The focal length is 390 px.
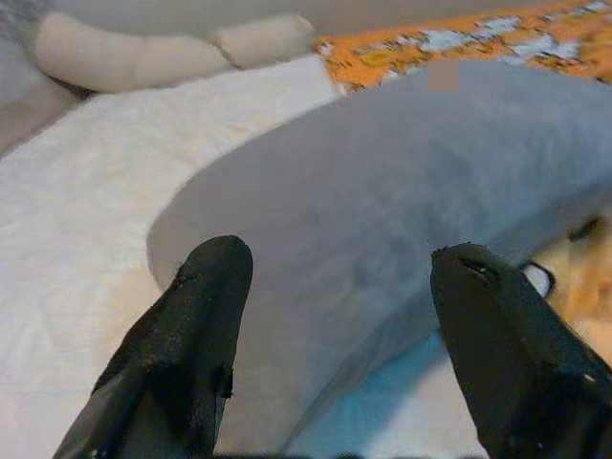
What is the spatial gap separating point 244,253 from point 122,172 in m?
0.610

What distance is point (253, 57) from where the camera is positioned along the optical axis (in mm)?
1033

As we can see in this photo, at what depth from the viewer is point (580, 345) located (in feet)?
0.202

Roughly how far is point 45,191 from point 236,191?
52.6 centimetres

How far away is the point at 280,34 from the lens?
1.028 m

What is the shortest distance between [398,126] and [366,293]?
11.7cm

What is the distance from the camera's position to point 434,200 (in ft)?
0.738

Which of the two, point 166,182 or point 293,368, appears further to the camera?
point 166,182

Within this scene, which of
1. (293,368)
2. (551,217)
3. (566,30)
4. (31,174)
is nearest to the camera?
(293,368)

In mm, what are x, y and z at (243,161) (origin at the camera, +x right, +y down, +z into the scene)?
(-48, -51, 285)

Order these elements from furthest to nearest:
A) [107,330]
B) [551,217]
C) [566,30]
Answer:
[566,30] > [107,330] > [551,217]

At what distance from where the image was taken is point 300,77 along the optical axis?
877 mm

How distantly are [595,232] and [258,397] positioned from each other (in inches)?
12.58

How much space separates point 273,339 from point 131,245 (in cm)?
32.6

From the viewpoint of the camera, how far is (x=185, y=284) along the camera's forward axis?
78mm

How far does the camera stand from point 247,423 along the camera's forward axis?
0.627ft

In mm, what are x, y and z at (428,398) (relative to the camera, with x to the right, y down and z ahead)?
(81, 114, 267)

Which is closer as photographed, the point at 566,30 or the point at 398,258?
the point at 398,258

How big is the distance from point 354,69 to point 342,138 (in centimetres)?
67.0

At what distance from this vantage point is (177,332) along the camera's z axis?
64 mm

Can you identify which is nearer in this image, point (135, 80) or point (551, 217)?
point (551, 217)

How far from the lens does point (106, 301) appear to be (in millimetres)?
387

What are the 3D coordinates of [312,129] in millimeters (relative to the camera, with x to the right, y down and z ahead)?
(2, -73, 282)
